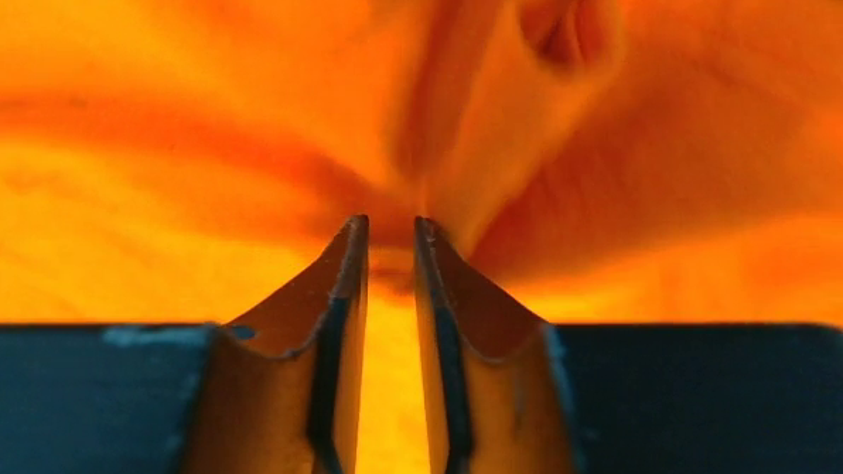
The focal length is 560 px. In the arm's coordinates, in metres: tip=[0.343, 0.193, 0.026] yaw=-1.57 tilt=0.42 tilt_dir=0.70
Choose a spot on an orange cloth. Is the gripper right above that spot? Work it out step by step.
Orange cloth: pixel (303, 24)
Spot straight below the gripper: (398, 211)
Gap right in the picture ≈ -0.026 m
Gap up in the picture ≈ 0.051 m
Picture right, in the arm's axes = (cos(yaw), sin(yaw)) = (cos(-1.57), sin(-1.57)) = (0.001, -1.000)
Picture up, in the arm's axes = (-sin(yaw), cos(yaw)) = (1.000, 0.001)
Move = gap right × picture right + gap up × picture up = -0.026 × (0.001, -1.000) + 0.051 × (1.000, 0.001) = (0.051, 0.026) m
Target = tip + move = (0.343, 0.193) + (0.051, 0.026) = (0.394, 0.219) m
Distance to move = √(0.051² + 0.026²) = 0.057 m
Lined up (within 0.02 m)? 0.057 ≥ 0.02, so no
